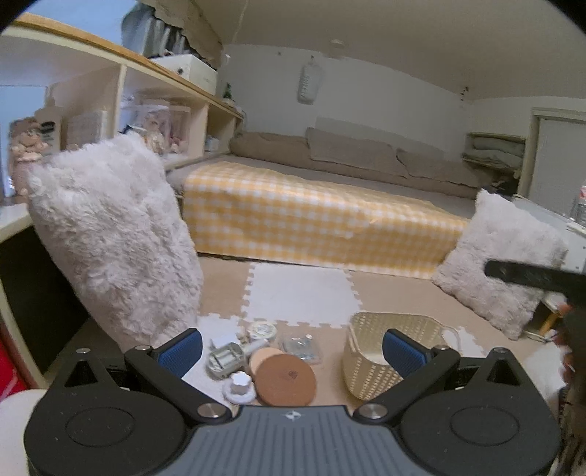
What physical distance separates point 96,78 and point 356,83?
2030mm

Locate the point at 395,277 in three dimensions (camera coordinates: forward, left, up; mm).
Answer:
(854, -339, -34)

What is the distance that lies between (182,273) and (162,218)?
0.335 ft

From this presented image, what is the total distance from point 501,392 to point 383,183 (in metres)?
1.90

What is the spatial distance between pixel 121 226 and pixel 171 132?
83.1 cm

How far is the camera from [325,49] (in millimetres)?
1601

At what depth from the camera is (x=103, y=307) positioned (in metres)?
0.28

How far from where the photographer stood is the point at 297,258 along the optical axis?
2.723ft

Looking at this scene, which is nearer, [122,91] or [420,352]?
[420,352]

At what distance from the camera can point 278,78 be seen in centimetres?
176.3

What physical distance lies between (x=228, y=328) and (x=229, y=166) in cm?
65.2

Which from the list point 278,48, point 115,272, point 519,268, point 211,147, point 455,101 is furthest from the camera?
point 455,101

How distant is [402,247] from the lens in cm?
81.4

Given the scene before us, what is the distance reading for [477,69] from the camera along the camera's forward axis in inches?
47.15

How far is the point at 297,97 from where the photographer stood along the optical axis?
72.46 inches

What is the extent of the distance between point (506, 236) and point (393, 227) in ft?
1.19

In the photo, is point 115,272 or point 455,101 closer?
point 115,272

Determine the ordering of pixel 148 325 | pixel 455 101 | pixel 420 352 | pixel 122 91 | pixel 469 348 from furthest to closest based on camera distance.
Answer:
1. pixel 455 101
2. pixel 469 348
3. pixel 122 91
4. pixel 148 325
5. pixel 420 352

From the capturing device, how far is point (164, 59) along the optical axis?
680mm

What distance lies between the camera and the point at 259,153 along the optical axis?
1.70 m

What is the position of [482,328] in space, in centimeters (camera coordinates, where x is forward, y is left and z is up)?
(62.2, -53.5, -17.3)

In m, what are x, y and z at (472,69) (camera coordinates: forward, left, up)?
(1.234, -1.283, 1.409)
